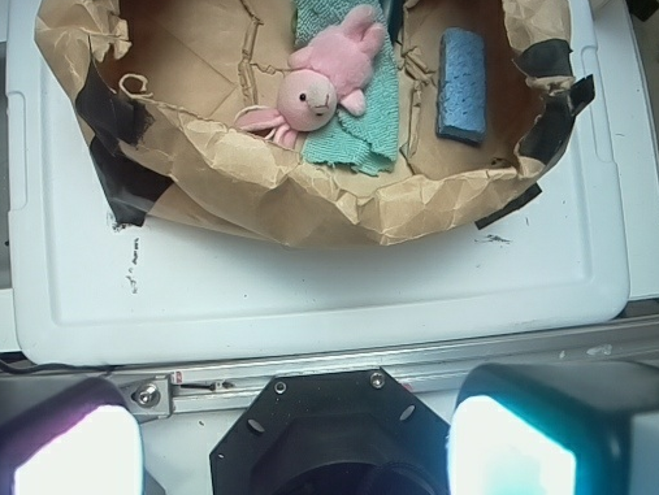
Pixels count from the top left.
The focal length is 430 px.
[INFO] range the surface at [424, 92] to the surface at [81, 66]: 210 millimeters.
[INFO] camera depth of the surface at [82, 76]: 181 millimeters.
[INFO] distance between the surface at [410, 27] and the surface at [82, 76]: 210 millimeters.
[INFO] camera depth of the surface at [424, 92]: 293 millimeters.
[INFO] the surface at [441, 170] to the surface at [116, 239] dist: 224 millimeters.
